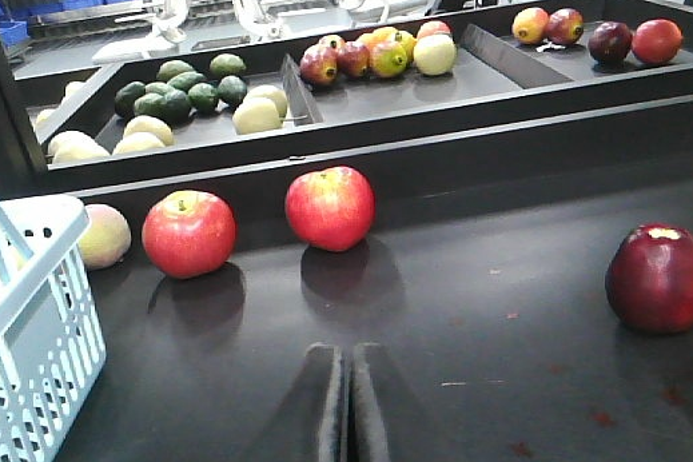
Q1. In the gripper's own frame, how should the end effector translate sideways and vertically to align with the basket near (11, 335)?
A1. Move 21.4 centimeters left and 15.0 centimeters down.

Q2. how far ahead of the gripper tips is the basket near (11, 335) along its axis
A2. Close to 28.3 centimeters.

